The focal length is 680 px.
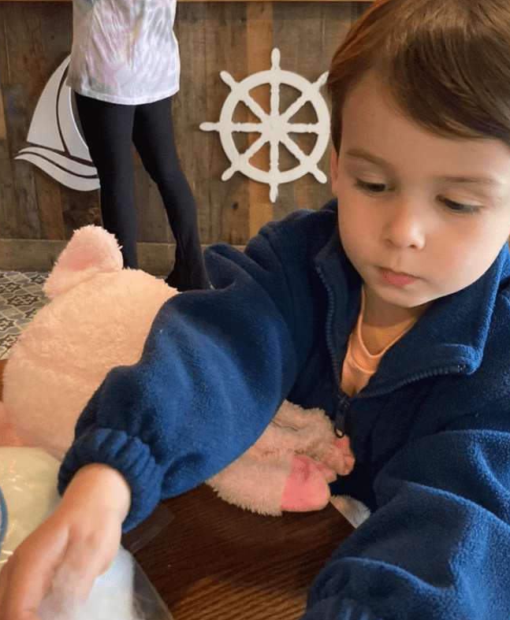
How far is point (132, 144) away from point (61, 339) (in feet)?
5.88

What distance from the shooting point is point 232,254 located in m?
0.71

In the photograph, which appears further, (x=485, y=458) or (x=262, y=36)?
(x=262, y=36)

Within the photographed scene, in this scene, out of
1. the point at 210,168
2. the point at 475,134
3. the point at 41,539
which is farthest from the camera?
the point at 210,168

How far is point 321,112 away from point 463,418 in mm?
1980

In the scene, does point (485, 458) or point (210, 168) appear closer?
point (485, 458)

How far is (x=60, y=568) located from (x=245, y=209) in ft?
7.29

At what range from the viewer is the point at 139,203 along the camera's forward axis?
2.58 meters

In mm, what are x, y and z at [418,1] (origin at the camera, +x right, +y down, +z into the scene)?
(133, -251, 544)

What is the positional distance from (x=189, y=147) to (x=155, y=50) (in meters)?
0.51

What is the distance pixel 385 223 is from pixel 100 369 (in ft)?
0.99

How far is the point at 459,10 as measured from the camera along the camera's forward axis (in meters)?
0.52

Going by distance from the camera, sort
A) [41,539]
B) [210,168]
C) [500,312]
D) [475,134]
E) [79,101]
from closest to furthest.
[41,539]
[475,134]
[500,312]
[79,101]
[210,168]

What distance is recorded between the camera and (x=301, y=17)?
90.3 inches

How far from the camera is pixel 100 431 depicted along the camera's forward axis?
0.50 m

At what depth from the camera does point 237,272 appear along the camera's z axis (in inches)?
26.7

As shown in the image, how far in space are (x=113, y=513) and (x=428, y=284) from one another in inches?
12.6

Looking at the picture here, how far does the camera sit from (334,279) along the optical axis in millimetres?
674

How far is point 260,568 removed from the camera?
530mm

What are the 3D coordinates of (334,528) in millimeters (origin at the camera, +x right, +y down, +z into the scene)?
(68, 187, 576)

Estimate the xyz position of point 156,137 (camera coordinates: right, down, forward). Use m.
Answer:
(-0.31, -0.54, 2.14)

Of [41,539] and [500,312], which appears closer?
[41,539]

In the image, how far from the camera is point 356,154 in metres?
0.55
